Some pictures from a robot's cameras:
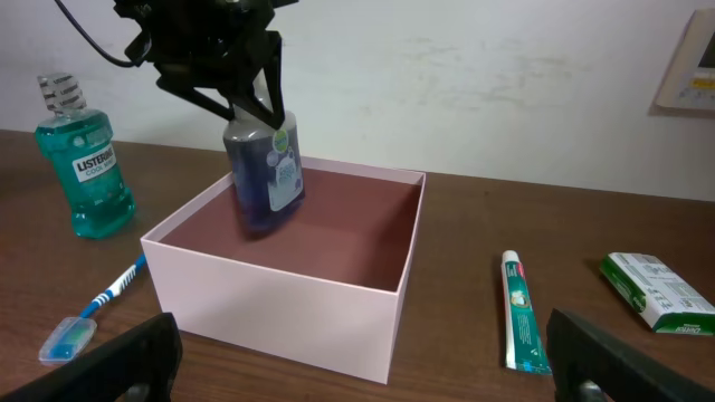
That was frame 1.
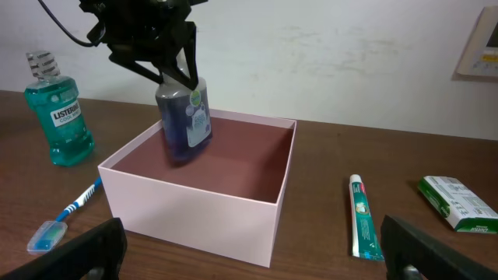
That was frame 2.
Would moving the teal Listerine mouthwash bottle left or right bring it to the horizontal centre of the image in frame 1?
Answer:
Right
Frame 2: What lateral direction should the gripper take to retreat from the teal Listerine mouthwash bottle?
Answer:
Right
